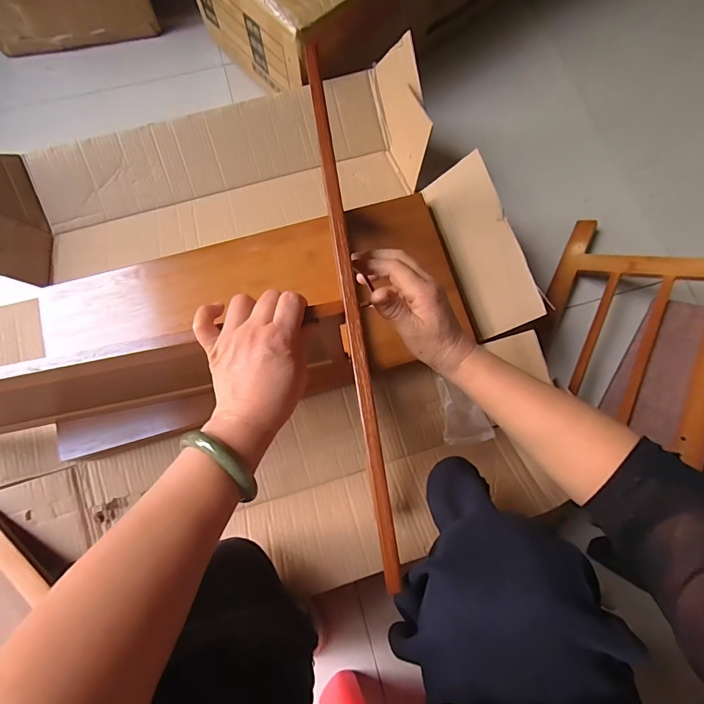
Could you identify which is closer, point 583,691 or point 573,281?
point 583,691

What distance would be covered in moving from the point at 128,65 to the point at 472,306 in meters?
1.098

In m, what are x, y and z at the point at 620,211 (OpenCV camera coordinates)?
(0.559, -0.292, 0.830)

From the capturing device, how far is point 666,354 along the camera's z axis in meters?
0.645

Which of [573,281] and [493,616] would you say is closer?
[493,616]

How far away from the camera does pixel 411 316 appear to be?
0.367 m

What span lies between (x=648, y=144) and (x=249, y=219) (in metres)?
1.259

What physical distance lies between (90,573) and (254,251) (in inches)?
20.85

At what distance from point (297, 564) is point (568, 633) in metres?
0.423

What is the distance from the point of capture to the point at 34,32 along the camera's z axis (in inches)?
37.04

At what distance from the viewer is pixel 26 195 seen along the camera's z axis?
734 millimetres

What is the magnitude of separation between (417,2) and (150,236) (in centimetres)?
74.1

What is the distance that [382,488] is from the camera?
30.6 cm

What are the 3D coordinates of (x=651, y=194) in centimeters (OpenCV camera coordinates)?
(92.5, -48.6, 123.1)

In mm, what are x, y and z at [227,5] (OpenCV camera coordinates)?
(-251, -697, 802)

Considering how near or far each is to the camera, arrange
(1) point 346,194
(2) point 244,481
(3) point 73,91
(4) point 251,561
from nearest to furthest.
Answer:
1. (2) point 244,481
2. (4) point 251,561
3. (1) point 346,194
4. (3) point 73,91

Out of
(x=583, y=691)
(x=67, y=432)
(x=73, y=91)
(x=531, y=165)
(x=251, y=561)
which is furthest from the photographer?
(x=73, y=91)

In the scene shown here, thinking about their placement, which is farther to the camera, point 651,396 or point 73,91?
point 73,91

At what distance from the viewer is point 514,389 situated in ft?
1.183

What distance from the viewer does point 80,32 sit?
968 millimetres

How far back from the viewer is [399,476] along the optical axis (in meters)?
0.634

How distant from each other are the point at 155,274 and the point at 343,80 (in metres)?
0.514

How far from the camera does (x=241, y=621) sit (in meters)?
0.484
